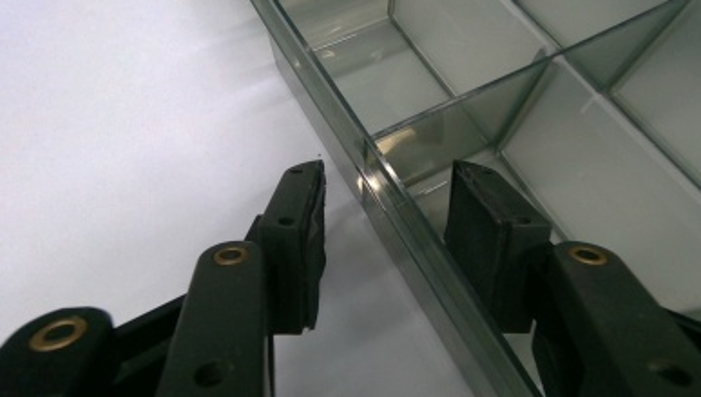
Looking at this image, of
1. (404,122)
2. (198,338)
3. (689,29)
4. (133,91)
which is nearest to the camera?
(198,338)

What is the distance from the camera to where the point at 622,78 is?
0.12 meters

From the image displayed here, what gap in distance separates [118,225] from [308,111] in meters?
0.06

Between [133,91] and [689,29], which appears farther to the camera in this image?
[133,91]

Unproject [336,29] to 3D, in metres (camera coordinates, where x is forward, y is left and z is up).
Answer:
(0.142, 0.005, 0.062)

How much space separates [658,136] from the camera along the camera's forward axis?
0.12m

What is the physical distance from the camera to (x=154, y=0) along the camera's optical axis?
0.487 feet

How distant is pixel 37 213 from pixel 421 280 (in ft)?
0.36

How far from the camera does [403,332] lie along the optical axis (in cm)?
10.2

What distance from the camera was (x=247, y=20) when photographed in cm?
14.5

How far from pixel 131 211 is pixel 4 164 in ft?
0.14

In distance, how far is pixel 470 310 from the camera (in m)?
0.06

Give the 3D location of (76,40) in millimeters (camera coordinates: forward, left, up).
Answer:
(140, 97, 56)

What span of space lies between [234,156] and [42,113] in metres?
0.07

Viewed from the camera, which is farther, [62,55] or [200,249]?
[62,55]

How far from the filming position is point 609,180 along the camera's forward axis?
0.286 ft

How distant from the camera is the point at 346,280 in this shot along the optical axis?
107 mm

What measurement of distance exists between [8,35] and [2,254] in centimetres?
8.4

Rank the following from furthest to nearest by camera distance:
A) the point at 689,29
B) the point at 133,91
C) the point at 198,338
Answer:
the point at 133,91
the point at 689,29
the point at 198,338

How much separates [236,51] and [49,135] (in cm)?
6.4

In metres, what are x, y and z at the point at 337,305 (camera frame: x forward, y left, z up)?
(0.104, 0.003, -0.028)

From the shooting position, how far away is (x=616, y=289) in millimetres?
58

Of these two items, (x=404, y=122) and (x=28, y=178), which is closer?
(x=404, y=122)
